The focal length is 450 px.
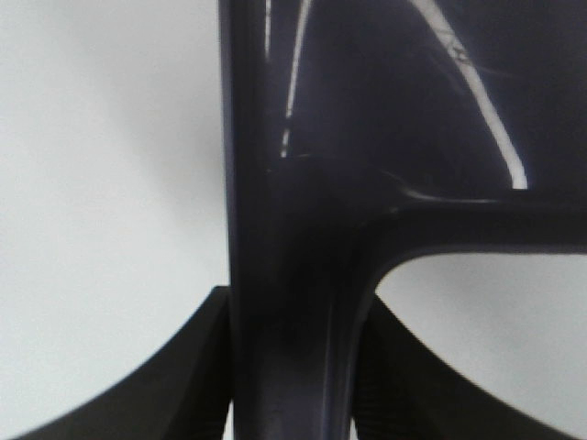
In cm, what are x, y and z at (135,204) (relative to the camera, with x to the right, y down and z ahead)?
(-6.3, 0.2, 18.3)

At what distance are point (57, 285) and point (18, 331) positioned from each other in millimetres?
37

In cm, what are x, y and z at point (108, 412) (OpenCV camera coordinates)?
(-2.6, 3.0, 6.4)

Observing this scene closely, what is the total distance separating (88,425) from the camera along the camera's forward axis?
6.1 centimetres

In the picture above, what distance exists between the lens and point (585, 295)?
6.40 inches

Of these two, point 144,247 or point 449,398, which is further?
point 144,247

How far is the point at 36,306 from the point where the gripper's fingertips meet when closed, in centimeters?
15.1

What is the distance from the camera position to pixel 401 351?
86 millimetres

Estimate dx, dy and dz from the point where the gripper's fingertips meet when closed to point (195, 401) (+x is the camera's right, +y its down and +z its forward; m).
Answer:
(-0.015, 0.001, -0.047)

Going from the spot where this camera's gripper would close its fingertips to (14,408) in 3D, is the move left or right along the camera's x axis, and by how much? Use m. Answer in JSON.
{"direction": "left", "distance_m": 0.146}

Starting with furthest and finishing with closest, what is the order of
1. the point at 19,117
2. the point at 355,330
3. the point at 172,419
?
1. the point at 19,117
2. the point at 355,330
3. the point at 172,419

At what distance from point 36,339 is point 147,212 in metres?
0.097

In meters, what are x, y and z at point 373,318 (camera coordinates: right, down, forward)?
(0.018, 0.026, 0.099)

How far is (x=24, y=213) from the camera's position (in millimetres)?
193

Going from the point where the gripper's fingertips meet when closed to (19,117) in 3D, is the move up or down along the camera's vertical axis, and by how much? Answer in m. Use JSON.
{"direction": "up", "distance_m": 0.064}

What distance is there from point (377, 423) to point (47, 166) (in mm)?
160

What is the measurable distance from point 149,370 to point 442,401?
0.048 m

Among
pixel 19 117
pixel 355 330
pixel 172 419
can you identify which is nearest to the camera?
pixel 172 419

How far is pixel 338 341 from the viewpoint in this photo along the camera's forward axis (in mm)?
116

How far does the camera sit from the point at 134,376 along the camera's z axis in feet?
0.249

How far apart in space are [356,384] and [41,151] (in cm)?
15.1

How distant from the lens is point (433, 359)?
84mm

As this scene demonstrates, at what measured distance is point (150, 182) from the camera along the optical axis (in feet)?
0.585

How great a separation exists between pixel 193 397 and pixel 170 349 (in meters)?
0.015

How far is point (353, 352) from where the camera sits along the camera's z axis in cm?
11.0

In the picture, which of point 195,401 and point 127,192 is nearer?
point 195,401

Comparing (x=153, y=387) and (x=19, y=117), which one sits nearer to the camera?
(x=153, y=387)
